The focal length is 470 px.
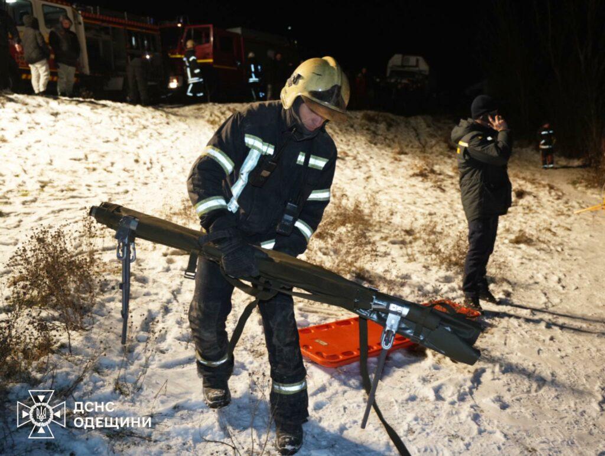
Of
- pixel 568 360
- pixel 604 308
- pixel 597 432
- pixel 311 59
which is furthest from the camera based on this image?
pixel 604 308

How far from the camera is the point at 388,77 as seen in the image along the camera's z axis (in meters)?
21.7

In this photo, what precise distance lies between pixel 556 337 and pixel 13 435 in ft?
15.7

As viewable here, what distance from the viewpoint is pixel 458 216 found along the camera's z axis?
8523 mm

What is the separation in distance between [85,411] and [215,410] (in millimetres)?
825

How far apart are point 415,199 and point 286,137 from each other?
270 inches

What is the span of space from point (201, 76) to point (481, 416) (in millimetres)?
13026

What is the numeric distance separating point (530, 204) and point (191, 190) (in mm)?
8774

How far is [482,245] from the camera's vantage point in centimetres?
490

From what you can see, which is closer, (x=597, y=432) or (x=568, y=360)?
(x=597, y=432)

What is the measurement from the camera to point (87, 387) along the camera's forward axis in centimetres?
319

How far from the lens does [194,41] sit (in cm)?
1594

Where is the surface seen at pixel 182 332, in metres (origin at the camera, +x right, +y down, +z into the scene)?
(-1.06, 0.93, 4.15)

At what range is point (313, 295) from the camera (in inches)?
100

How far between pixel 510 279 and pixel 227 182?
471 cm

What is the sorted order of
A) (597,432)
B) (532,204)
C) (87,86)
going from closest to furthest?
(597,432), (532,204), (87,86)

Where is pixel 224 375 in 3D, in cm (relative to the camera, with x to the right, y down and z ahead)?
(-53, 101, 320)

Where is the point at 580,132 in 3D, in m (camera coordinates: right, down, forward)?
(8.06, -2.77, 13.55)

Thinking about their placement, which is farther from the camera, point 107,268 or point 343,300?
point 107,268

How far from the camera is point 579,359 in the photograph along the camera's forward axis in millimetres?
4414

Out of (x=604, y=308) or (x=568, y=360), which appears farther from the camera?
(x=604, y=308)

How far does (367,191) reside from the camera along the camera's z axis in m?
9.41

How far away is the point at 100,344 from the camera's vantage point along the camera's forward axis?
12.3 ft
